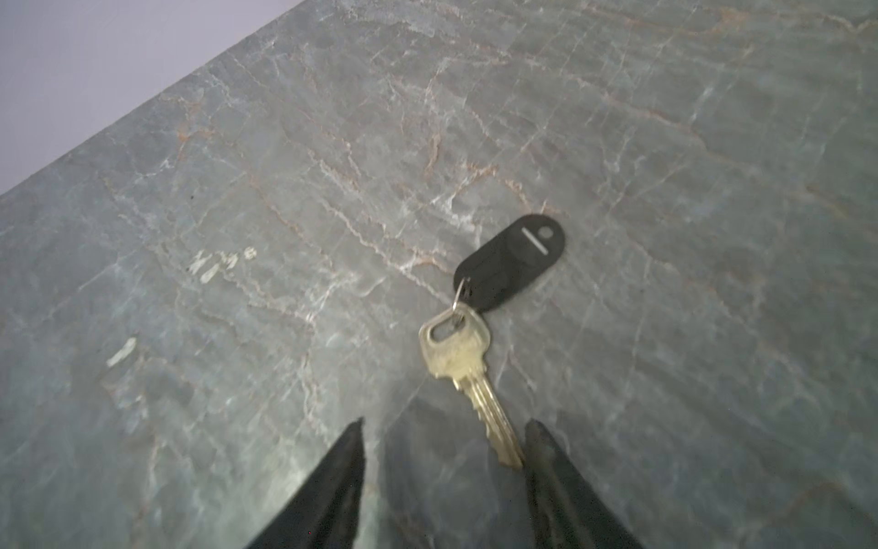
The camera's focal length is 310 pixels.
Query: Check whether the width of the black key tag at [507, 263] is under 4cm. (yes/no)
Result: Yes.
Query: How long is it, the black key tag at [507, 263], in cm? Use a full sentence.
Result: The overall length of the black key tag at [507, 263] works out to 4.8cm.
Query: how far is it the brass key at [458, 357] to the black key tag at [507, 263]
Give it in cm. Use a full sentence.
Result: A string stretched from the brass key at [458, 357] to the black key tag at [507, 263] would measure 3.8cm.
